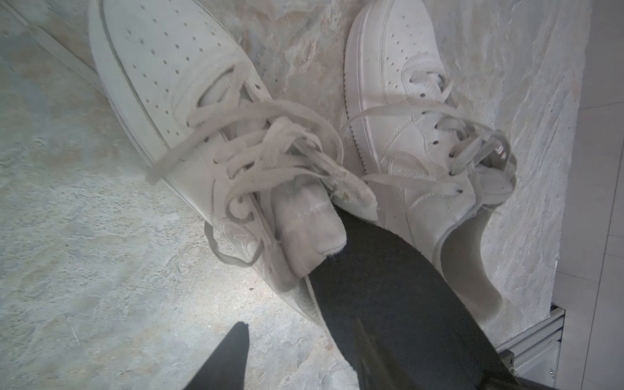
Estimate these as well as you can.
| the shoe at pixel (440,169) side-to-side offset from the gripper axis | Right: 4.0 inches. |
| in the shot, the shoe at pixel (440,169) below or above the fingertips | Above. |
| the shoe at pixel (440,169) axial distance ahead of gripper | 3.6 inches. |
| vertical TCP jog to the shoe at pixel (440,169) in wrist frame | Up: 1.5 inches. |
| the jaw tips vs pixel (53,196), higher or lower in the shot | Lower. |
